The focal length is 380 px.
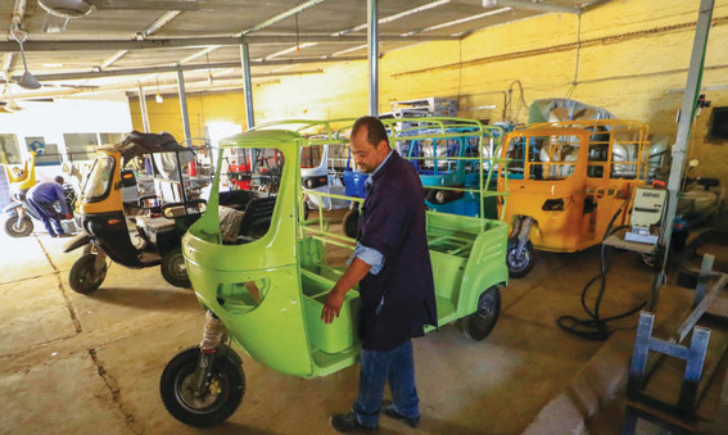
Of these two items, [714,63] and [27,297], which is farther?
[714,63]

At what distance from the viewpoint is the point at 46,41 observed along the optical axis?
7372mm

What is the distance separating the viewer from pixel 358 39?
1024 cm

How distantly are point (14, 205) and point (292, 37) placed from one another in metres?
7.54

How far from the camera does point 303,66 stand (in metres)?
15.1

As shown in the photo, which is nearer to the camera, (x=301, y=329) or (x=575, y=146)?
(x=301, y=329)

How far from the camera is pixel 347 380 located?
3.15m

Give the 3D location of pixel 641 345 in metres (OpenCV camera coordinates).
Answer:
(1.54, 0.72, 2.15)

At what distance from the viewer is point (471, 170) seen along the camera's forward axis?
28.5ft

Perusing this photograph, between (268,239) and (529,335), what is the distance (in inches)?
119

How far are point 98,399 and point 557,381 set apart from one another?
3.77 meters

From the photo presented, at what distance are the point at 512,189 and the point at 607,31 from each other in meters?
6.39

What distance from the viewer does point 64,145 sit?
15.4m

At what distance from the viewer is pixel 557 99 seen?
8.82 meters

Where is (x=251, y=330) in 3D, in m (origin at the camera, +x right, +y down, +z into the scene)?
(-0.70, 0.70, 2.29)

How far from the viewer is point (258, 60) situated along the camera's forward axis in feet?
41.3

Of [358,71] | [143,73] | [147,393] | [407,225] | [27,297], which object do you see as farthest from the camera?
[358,71]

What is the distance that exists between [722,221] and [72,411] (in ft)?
33.2

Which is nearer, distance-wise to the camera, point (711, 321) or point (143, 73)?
point (711, 321)

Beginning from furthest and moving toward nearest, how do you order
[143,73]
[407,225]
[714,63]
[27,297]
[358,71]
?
[358,71] → [143,73] → [714,63] → [27,297] → [407,225]

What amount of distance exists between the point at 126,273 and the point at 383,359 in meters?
5.30

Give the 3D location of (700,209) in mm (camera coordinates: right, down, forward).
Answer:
(5839, -126, 6812)

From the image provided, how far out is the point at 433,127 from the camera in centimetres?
518
